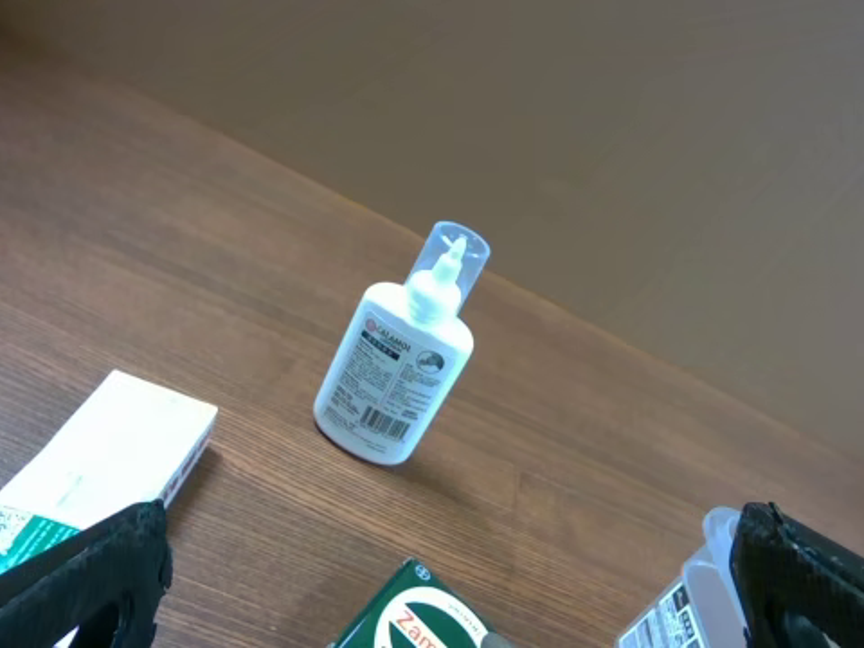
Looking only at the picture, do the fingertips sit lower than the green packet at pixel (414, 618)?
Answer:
No.
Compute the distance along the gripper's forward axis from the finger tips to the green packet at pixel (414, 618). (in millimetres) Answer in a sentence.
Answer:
Along where the gripper points, the separation between its tips and the green packet at pixel (414, 618) is 90 millimetres.
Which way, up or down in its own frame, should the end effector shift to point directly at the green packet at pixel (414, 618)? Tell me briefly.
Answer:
The gripper should go down.
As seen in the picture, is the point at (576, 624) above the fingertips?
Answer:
No.
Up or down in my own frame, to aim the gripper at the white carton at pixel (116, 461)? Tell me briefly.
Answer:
It's down in the gripper's frame.
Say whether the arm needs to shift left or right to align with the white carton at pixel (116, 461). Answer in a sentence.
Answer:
From the hand's current position, the white carton at pixel (116, 461) is to the left.
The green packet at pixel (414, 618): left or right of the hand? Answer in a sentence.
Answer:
The green packet at pixel (414, 618) is positioned to the gripper's left.
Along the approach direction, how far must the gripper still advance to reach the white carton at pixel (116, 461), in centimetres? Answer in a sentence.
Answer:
Along the gripper's pointing direction, the white carton at pixel (116, 461) lies ahead of the fingertips by 11.4 centimetres.
